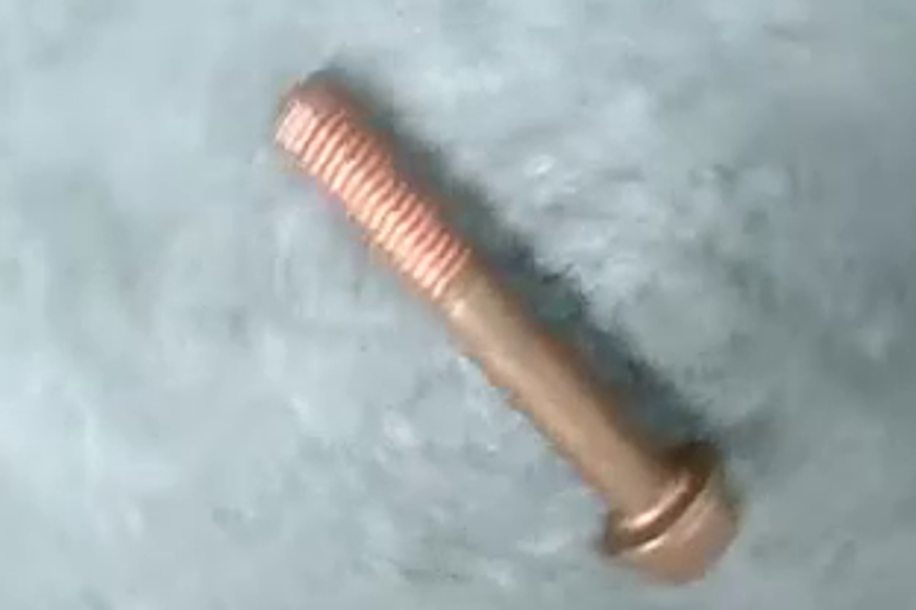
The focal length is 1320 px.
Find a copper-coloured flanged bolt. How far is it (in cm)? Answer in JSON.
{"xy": [667, 497], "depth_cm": 17.1}
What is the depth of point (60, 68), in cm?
15.7
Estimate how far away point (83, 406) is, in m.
0.178
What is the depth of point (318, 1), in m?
0.152
